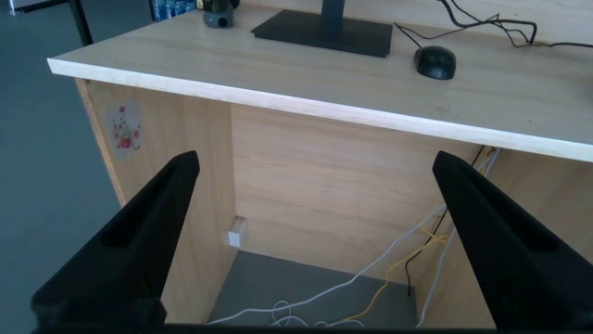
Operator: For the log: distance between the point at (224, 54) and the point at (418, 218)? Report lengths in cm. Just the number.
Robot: 77.9
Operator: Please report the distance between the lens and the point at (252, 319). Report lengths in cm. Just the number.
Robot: 103.5
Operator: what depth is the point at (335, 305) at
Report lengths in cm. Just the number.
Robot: 106.4
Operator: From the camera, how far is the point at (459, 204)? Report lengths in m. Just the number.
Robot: 0.112
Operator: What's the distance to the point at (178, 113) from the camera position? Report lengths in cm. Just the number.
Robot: 59.1
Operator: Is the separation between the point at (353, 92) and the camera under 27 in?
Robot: Yes
